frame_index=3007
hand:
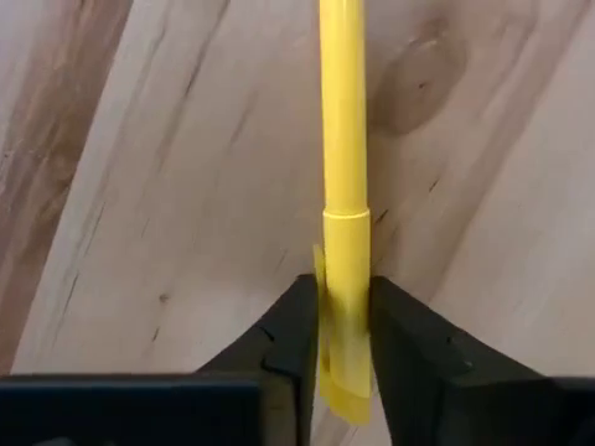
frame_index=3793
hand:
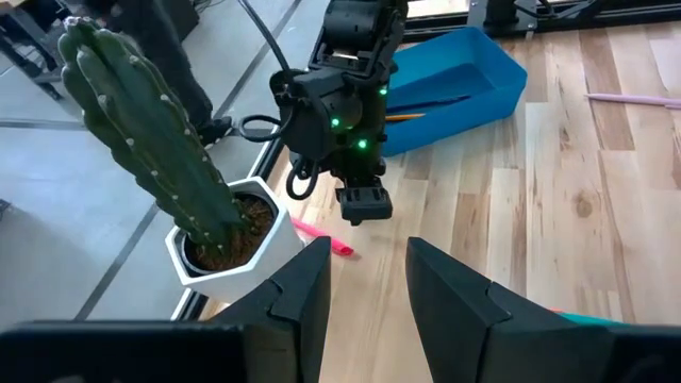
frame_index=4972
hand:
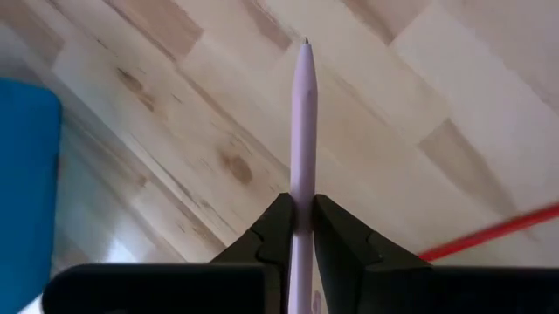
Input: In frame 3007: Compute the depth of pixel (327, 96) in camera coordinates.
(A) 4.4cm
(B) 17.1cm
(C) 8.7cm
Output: C
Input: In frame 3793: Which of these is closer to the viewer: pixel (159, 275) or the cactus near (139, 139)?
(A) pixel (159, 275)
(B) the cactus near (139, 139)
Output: B
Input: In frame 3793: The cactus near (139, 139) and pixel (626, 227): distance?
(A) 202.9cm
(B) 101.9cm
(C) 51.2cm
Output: C
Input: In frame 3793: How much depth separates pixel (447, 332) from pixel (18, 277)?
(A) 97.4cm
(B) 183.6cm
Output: B
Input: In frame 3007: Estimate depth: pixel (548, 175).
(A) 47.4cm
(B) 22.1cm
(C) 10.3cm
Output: C
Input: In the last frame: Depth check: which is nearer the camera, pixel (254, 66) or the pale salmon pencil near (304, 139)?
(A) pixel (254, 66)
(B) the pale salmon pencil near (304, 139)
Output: B
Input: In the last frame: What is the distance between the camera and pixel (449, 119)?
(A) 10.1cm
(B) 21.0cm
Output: B
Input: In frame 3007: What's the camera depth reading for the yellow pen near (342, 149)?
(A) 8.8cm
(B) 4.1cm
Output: A
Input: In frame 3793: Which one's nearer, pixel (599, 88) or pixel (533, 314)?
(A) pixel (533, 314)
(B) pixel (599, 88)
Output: A
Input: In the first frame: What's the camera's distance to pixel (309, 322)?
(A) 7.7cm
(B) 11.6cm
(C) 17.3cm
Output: A
